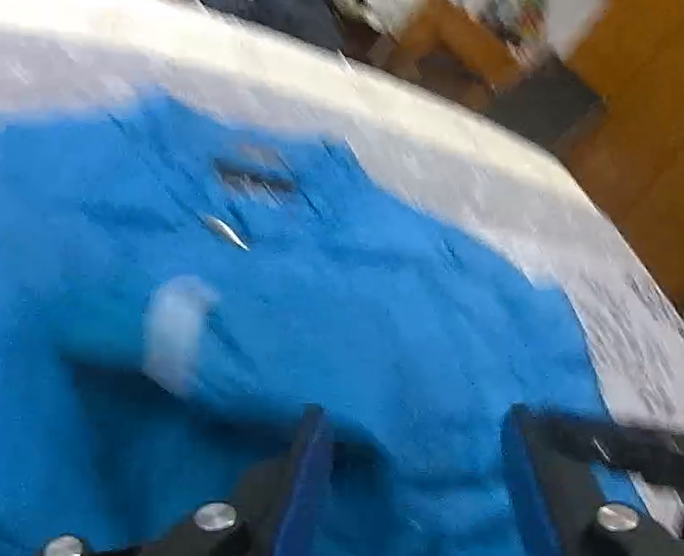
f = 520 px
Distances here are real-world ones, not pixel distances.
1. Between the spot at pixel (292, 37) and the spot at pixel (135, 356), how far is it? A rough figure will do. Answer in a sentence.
The 3D distance between the spot at pixel (135, 356) and the spot at pixel (292, 37) comes to 25 inches.
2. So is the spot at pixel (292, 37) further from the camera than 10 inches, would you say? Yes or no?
yes
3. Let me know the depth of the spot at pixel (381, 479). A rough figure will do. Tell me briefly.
The depth of the spot at pixel (381, 479) is 9 inches.
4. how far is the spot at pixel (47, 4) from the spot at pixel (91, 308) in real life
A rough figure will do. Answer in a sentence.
In the real scene, the spot at pixel (91, 308) and the spot at pixel (47, 4) are separated by 15 inches, point to point.
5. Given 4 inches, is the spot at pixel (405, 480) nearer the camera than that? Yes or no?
no
